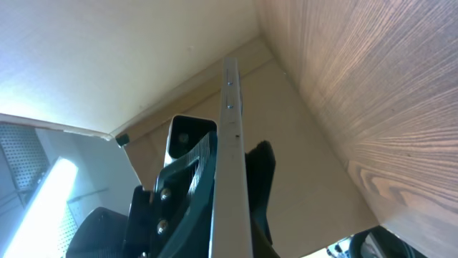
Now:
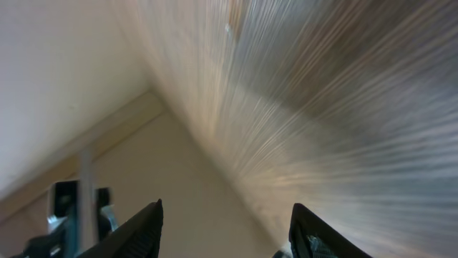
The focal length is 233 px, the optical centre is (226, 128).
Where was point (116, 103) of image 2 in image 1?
[225, 48]
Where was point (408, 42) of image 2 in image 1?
out of view
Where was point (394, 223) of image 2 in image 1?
out of view
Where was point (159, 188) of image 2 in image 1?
[257, 137]
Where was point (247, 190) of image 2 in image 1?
[360, 154]
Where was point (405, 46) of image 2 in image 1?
out of view
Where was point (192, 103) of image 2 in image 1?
[320, 46]
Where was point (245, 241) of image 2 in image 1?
[340, 206]
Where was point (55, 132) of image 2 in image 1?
[174, 71]
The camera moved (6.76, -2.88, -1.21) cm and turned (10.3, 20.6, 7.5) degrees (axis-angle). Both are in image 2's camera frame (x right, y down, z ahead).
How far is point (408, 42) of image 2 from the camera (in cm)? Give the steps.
Match in image 1: out of view, so can't triangulate
Estimated depth ≈ 9.3 cm
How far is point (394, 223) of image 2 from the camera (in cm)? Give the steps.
Match in image 1: out of view, so can't triangulate
Estimated depth ≈ 18.0 cm
